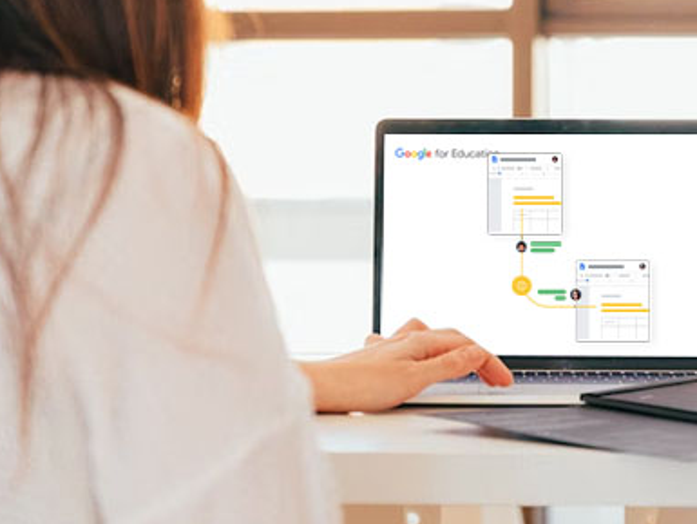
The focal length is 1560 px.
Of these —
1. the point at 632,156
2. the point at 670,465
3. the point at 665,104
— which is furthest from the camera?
the point at 665,104

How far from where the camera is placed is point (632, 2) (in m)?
2.58

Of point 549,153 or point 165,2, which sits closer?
point 165,2

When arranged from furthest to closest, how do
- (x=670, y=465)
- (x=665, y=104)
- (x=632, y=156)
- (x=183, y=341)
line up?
(x=665, y=104) > (x=632, y=156) > (x=670, y=465) > (x=183, y=341)

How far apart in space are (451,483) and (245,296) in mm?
409

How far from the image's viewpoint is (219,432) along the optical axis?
83cm

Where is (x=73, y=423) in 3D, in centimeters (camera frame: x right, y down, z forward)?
(-14, 8, 83)

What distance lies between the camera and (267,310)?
86cm

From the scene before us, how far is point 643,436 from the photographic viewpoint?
1.23 meters

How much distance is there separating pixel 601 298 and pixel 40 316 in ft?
3.04

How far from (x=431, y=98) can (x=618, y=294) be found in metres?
1.09

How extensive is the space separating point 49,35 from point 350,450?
0.45 m

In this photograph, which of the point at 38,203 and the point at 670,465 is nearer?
the point at 38,203

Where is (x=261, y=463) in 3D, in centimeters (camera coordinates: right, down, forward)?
(-5, 11, 84)

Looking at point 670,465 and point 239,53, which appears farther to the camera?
point 239,53

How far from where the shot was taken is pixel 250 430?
0.83 metres

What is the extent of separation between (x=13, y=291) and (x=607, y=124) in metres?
0.97

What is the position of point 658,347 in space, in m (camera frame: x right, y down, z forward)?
(0.33, 0.09, 1.64)

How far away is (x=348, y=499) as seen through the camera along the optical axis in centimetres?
122

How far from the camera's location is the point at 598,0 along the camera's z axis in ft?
8.50

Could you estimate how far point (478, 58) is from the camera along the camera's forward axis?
2.62 metres

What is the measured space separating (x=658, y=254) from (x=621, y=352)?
11 centimetres

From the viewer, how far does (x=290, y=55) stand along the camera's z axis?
8.86ft
